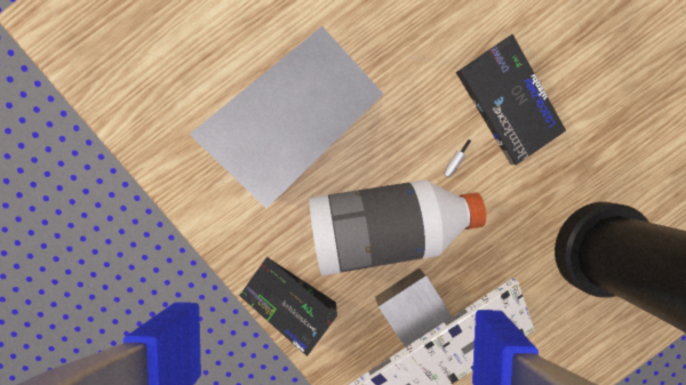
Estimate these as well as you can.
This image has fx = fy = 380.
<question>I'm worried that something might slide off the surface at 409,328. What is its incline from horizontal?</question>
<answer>0 deg</answer>
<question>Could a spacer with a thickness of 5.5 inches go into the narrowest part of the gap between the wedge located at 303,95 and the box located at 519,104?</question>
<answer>nope</answer>
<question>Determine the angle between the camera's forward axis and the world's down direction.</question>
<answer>7 deg</answer>
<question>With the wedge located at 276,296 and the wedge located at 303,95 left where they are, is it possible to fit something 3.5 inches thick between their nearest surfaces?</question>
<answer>nope</answer>
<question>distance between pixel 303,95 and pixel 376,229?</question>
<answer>4.9 inches</answer>
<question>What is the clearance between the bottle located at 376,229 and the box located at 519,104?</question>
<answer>2.0 inches</answer>
